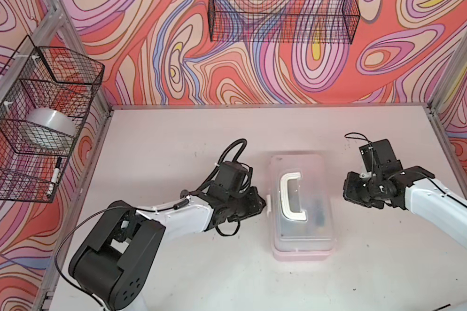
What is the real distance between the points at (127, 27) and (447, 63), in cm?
104.4
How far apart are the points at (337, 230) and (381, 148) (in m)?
0.319
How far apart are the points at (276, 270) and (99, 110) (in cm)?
83.9
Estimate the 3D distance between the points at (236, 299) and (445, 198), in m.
0.526
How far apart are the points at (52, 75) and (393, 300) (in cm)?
102.7
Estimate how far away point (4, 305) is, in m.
0.763
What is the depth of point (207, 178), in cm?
77.9
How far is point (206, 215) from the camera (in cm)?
66.1
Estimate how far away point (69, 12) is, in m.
0.994
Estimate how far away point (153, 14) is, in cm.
101.7
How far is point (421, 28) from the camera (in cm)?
106.6
